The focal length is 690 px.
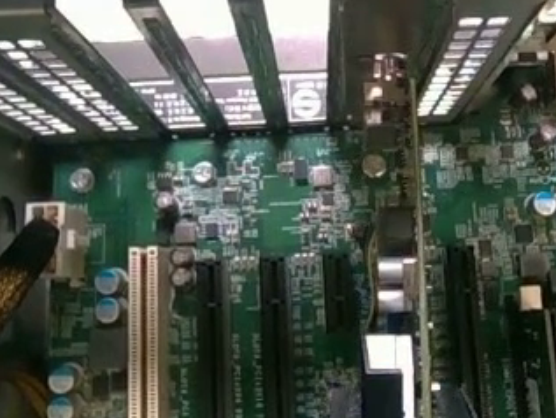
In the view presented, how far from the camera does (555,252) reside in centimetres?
22.8

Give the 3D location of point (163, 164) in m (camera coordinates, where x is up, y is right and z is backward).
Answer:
(0.016, -0.039, -0.241)

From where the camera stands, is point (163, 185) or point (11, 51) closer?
point (11, 51)

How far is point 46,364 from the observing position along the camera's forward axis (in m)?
0.233

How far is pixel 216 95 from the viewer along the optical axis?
24.4 centimetres

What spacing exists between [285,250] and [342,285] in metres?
0.023

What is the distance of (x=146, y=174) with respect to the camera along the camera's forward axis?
0.241 m

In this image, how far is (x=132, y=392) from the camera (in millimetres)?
221

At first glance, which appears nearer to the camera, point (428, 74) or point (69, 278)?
point (428, 74)

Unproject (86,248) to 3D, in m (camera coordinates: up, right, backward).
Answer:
(-0.012, -0.062, -0.236)

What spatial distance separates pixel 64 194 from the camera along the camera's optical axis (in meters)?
0.241

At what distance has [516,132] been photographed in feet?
0.769

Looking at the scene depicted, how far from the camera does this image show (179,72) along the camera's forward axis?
176 mm

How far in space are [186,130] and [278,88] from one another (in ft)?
0.165

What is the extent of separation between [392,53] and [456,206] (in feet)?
0.274

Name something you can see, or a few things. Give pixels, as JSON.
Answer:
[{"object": "gpu", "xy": [392, 245]}]

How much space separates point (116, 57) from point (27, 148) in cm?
8.5

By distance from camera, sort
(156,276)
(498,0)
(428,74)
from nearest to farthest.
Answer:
(498,0) → (428,74) → (156,276)
